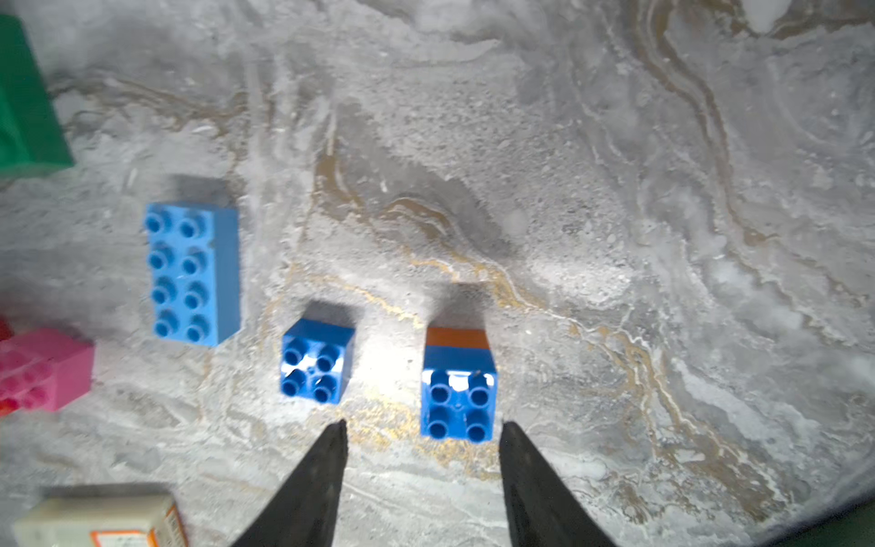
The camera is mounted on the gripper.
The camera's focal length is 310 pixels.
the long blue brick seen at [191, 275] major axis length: 6.4cm
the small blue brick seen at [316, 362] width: 3.1cm
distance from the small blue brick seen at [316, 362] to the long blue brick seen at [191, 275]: 6.8cm
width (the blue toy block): 3.1cm
